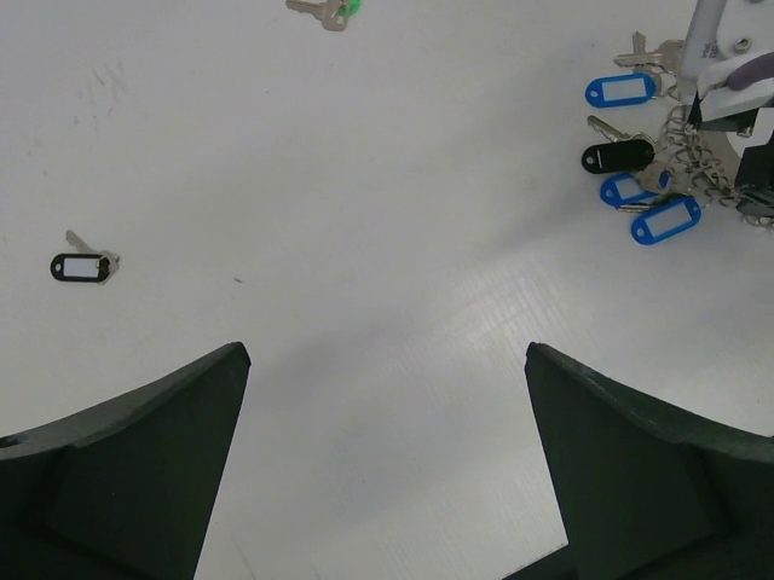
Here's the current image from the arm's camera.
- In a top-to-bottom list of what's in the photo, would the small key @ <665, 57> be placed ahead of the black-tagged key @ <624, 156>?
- yes
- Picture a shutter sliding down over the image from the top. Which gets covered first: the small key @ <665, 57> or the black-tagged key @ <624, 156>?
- the small key
